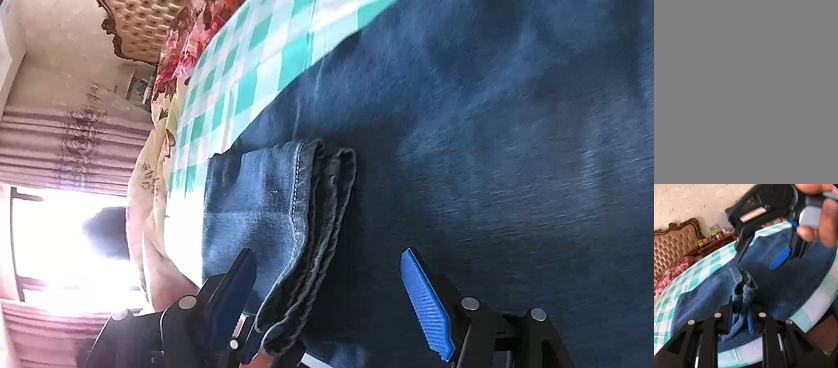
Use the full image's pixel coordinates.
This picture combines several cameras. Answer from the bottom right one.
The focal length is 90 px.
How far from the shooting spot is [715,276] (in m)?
0.239

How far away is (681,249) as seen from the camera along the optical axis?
3.714ft

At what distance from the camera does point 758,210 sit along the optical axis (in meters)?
0.076

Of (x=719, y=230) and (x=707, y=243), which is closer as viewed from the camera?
(x=707, y=243)

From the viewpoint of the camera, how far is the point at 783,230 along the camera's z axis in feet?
1.085

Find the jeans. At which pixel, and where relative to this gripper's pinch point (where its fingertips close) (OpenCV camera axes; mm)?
(783, 286), offset (75, -19, 13)

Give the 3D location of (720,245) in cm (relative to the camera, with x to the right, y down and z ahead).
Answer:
(-32.9, -39.6, 105.7)

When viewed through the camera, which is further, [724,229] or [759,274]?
[724,229]

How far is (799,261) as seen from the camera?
0.173m

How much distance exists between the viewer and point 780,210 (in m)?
0.078

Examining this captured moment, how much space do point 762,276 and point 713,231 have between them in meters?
1.393

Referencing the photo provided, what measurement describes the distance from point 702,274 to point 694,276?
0.207ft

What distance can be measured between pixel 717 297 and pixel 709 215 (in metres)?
1.543

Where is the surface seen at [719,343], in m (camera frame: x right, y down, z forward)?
(-0.039, 0.106, 0.102)

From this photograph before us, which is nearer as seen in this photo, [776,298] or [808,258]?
[776,298]

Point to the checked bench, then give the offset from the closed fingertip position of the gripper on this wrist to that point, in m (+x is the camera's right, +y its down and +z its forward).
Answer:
(701,274), offset (-0.181, -0.042, 0.210)

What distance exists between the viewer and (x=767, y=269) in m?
0.190

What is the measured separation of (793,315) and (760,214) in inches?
5.71

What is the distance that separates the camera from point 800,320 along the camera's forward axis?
0.101 m
